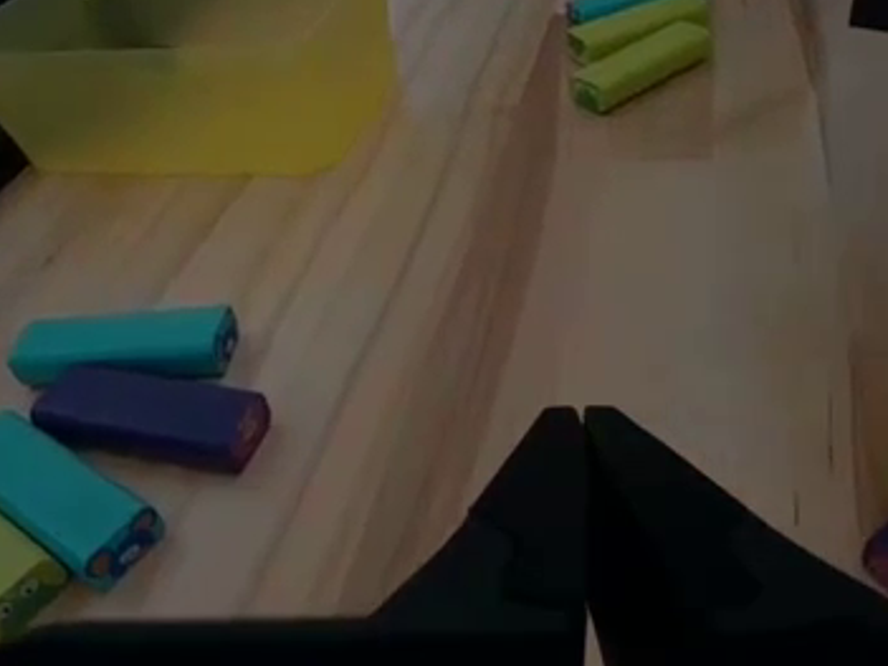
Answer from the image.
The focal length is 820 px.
If the purple block @ (180, 421) must end up exactly halfway across the photo, which way does it travel, left or right? Format: JSON
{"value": "right"}

If you rotated this photo by 180 degrees, would the lime green block @ (600, 36) be the higher of the two, compared with the purple block @ (180, 421)? Format: JSON
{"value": "no"}

If the box drawn around the purple block @ (180, 421) is expanded until it covers the lime green block @ (600, 36) too, which vertical edge of the box stays where it was, the right or left one? Format: JSON
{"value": "left"}

Rotate this image 180 degrees: would the lime green block @ (600, 36) then appear higher than the purple block @ (180, 421)? Format: JSON
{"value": "no"}

